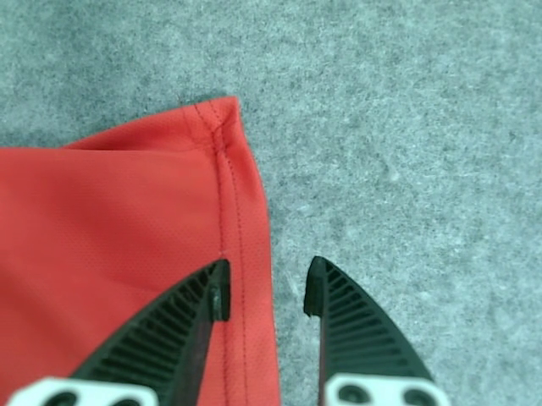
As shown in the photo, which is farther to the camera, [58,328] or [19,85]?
[19,85]

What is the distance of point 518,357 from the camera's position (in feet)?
0.494

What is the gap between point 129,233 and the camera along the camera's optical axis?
155 mm

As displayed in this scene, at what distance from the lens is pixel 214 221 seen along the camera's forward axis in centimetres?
15.5

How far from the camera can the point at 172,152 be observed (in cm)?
15.8

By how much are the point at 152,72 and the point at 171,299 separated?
0.117 m

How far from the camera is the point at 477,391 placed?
5.91 inches

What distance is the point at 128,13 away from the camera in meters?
0.181

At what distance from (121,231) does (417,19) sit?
0.515ft

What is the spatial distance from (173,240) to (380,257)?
0.085 metres

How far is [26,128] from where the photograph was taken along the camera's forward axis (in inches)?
6.99

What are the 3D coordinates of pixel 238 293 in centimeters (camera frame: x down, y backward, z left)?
(3.6, -15.3, 1.5)

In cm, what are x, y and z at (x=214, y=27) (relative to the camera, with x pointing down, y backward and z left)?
(-8.1, -17.7, 2.9)

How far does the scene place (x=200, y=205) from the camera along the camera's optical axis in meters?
0.156

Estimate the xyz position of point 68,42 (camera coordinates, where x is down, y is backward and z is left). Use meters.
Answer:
(-0.076, -0.181, 0.099)

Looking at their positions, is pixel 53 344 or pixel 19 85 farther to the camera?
pixel 19 85

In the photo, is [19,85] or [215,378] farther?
[19,85]

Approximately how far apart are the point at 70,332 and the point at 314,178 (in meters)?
0.115

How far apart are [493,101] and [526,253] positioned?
65 millimetres

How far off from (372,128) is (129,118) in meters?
0.109

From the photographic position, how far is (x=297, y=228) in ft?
0.535
